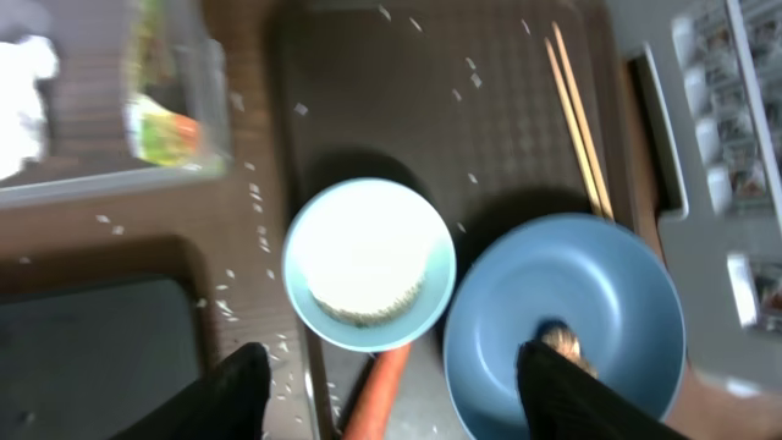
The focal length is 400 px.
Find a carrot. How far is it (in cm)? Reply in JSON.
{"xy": [379, 392], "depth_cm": 30.5}
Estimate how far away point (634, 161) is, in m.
0.362
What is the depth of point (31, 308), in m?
0.284
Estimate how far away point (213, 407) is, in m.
0.067
